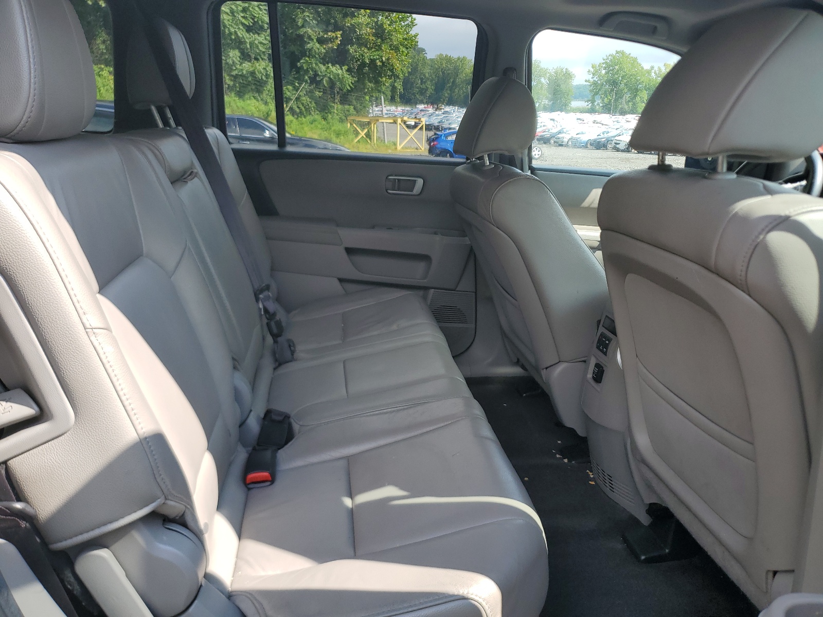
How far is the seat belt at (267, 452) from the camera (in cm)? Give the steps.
Edge pixels: (284, 411), (254, 487)
Real size ≈ 13.1 cm
Size in pixels = √((284 − 254)² + (487 − 411)²) = 82 px
Focal length ≈ 620 px
Depth = focal length × real size ÷ size in pixels = 620 × 13.1 ÷ 82 = 99.0 cm
